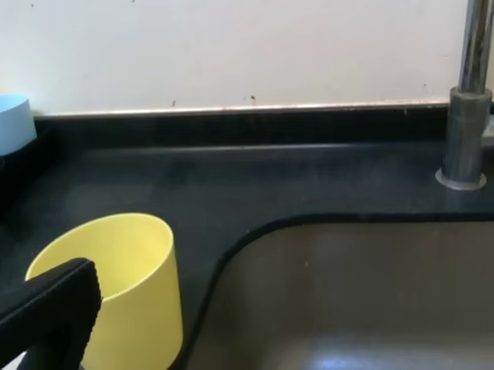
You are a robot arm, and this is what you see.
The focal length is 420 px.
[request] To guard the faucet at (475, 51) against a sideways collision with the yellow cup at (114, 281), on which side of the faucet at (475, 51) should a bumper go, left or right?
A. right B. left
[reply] B.
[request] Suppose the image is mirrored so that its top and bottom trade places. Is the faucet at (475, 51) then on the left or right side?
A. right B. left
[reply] A.
